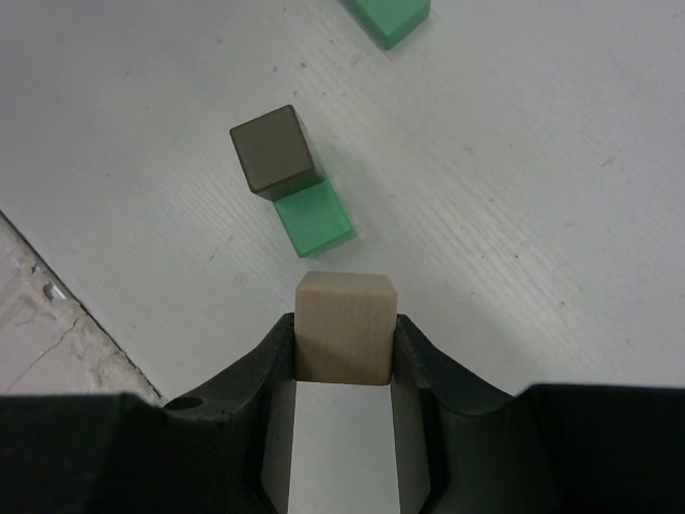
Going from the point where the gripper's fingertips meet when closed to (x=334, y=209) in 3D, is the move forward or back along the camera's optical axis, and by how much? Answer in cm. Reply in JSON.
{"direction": "forward", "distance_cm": 4.8}

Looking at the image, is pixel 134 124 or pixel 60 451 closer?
pixel 60 451

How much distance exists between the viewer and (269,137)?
17.1 cm

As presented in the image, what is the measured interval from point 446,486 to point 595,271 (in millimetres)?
187

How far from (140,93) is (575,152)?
0.240m

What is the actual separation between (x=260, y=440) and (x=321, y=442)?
165 millimetres

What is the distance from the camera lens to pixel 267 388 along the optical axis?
0.085 m

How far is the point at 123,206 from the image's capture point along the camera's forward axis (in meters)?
0.238

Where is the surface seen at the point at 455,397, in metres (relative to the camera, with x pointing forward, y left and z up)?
(0.076, -0.019, -0.024)

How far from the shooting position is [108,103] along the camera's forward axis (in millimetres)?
239

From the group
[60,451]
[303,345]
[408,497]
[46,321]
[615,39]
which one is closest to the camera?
[60,451]

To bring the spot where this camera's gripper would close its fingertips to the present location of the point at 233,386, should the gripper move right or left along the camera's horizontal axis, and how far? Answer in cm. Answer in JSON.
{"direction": "left", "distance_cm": 2.2}

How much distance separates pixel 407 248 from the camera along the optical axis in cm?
22.4

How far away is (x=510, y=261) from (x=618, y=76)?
11.0 cm

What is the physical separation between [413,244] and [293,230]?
65 mm

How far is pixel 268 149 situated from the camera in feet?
0.561

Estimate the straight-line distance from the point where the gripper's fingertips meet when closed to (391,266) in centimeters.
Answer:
8.0

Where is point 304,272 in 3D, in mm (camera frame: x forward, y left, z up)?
(229, 25, -5)

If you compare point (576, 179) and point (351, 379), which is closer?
point (351, 379)

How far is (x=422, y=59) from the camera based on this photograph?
0.730 feet

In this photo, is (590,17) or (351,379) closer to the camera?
(351,379)

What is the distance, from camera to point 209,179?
9.19 inches

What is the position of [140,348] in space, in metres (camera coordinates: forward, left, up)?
(0.237, 0.119, -0.048)

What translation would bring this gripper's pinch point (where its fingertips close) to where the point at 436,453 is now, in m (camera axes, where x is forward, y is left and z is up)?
(-0.078, -0.016, -0.015)

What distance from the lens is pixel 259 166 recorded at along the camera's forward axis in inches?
6.75

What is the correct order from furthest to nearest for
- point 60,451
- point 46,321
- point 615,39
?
point 46,321 > point 615,39 > point 60,451

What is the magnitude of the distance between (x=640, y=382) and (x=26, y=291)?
0.338 meters
